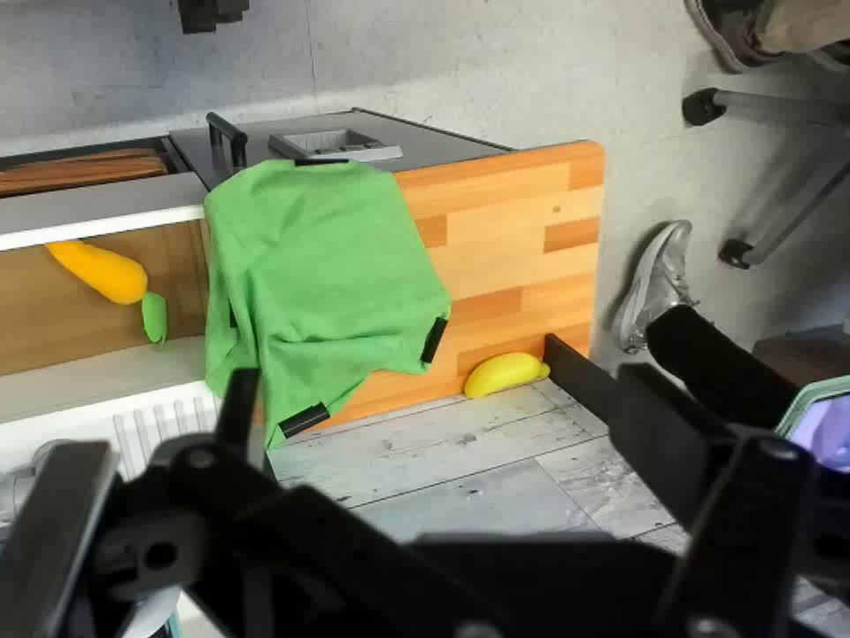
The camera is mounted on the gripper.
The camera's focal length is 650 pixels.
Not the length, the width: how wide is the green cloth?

approximately 220 mm

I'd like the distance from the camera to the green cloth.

approximately 589 mm

